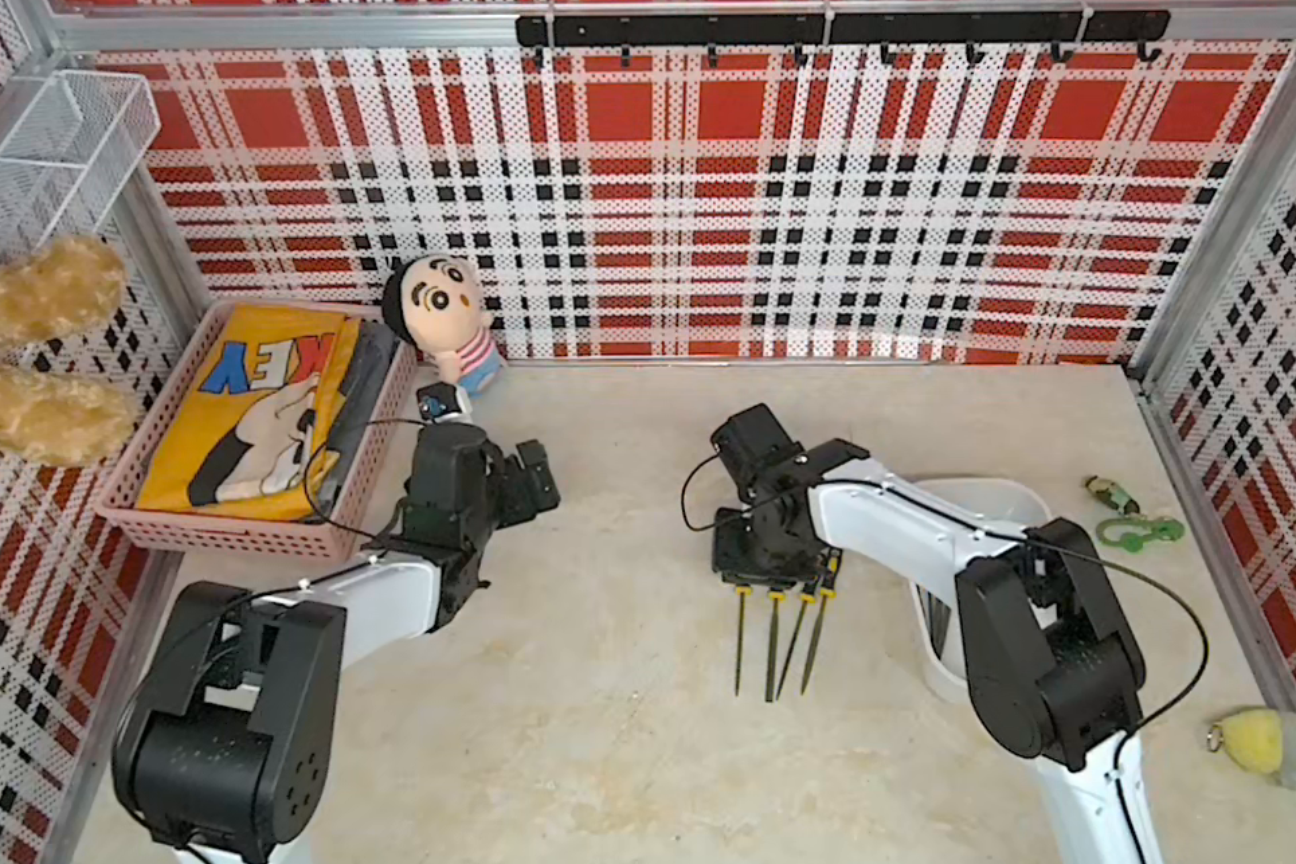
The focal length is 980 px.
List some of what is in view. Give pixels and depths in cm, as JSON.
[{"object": "cartoon boy plush doll", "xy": [434, 298], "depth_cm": 110.6}, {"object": "yellow plush ball", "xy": [1253, 735], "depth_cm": 87.7}, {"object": "yellow printed folded cloth", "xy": [254, 427], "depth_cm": 108.7}, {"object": "pink perforated basket", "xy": [259, 535], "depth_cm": 102.1}]
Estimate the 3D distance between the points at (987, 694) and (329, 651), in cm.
39.9
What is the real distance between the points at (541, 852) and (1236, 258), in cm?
97.6
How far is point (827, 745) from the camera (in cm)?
92.8
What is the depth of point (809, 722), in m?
0.943
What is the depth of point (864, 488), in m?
0.734
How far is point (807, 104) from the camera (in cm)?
101.5
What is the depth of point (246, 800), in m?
0.502
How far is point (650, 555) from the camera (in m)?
1.064
